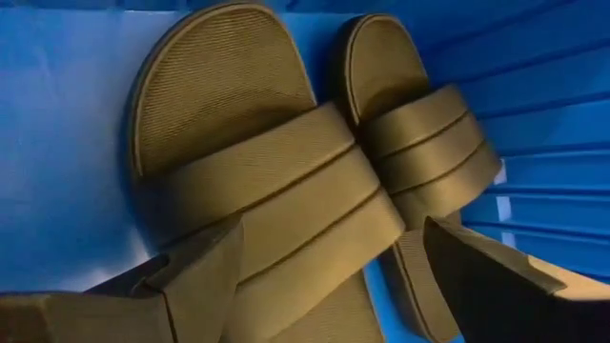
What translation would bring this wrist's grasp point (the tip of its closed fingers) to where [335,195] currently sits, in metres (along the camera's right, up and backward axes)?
(0.002, 0.010, -0.027)

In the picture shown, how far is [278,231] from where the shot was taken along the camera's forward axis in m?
0.124

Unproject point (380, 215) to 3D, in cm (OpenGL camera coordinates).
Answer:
(3.5, -2.0, -14.7)

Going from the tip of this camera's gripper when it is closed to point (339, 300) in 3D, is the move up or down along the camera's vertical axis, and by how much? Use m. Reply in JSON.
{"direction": "down", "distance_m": 0.054}

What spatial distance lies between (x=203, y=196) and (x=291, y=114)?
64mm

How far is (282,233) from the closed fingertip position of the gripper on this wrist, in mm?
25

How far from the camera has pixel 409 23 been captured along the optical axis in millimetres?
246

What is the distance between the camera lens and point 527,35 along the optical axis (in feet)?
0.685

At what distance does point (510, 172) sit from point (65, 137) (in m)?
0.284

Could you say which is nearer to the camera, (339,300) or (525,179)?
(339,300)

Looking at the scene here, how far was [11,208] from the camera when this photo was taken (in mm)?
117

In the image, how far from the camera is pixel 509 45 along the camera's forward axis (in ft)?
0.714

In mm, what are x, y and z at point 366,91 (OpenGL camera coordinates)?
(36, 51, -190)

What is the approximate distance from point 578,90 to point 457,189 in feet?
0.337

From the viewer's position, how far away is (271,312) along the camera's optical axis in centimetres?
11.8

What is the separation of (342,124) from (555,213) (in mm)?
191

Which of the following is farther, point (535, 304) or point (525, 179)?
point (525, 179)

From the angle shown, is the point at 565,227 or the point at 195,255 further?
the point at 565,227

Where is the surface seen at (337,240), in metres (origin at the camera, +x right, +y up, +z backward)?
(0.013, -0.029, -0.135)

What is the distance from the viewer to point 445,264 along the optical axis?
0.303 ft

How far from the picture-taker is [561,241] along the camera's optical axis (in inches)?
8.96

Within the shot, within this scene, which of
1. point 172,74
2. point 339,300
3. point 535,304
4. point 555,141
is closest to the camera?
point 535,304

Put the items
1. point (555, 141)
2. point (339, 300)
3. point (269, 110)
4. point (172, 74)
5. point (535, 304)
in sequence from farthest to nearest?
point (555, 141) > point (339, 300) > point (269, 110) > point (172, 74) > point (535, 304)

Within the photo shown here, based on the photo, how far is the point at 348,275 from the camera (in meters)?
0.135

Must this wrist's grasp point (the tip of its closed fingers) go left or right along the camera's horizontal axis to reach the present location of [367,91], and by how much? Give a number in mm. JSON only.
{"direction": "right", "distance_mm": 27}

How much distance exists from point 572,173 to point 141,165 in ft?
0.870

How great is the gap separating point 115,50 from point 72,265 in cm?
9.5
